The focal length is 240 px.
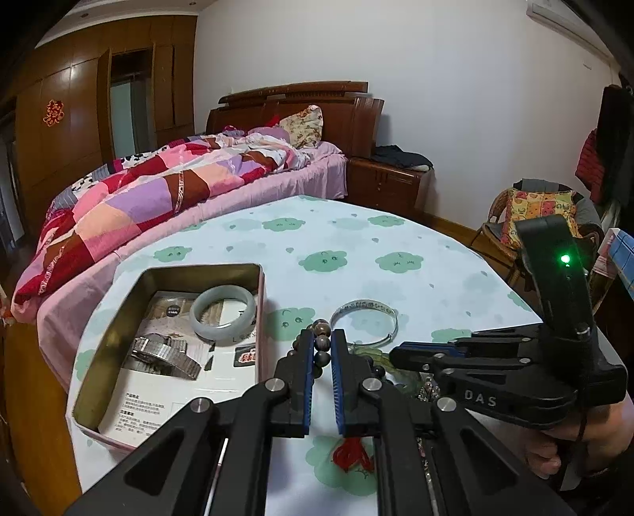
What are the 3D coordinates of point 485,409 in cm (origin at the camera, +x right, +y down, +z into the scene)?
(8.0, 6.5, 8.4)

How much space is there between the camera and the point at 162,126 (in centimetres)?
226.5

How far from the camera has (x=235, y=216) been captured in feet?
1.387

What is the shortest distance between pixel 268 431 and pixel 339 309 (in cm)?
20.0

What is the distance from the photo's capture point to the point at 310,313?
10.17 inches

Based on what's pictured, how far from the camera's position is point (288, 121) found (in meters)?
1.626

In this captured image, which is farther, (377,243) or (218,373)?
(377,243)

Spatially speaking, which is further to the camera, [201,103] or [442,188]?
[201,103]

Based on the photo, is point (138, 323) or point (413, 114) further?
point (413, 114)

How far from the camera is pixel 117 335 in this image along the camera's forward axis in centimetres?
16.9

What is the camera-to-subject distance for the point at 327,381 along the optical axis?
0.635 feet

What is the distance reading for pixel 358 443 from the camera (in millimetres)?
146

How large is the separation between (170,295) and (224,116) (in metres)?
2.705

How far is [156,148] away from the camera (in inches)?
90.49

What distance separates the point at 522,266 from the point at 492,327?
757 mm

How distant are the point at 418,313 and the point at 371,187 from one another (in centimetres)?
147.1

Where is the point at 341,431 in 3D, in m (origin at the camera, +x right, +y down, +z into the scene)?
(0.007, 0.052, 0.068)

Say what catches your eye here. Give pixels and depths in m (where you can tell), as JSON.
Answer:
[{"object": "bed", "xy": [177, 186], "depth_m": 0.801}, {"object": "brown bead bracelet", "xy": [321, 344]}, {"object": "chair", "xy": [497, 235], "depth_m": 0.868}, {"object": "metal watch", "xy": [164, 355], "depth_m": 0.172}, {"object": "pale jade bangle", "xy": [223, 312]}, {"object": "pink tin", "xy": [174, 273], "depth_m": 0.244}]
